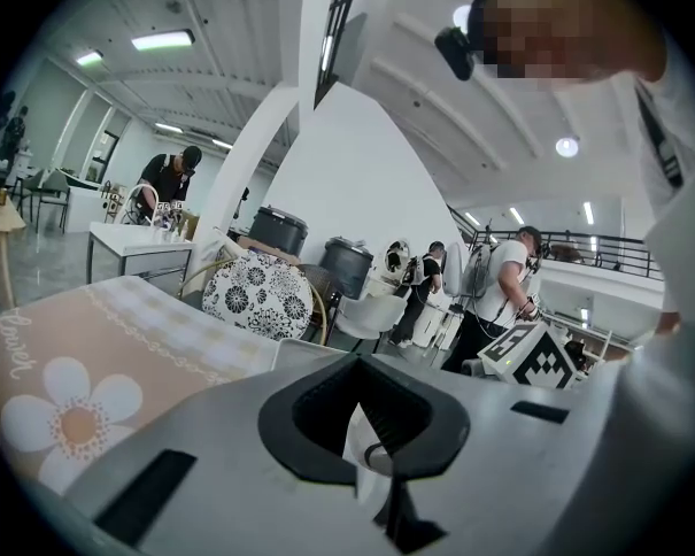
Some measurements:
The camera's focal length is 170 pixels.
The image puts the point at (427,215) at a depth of 274 centimeters.
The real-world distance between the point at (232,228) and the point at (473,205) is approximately 687 centimeters.
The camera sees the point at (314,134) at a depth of 204 centimeters.
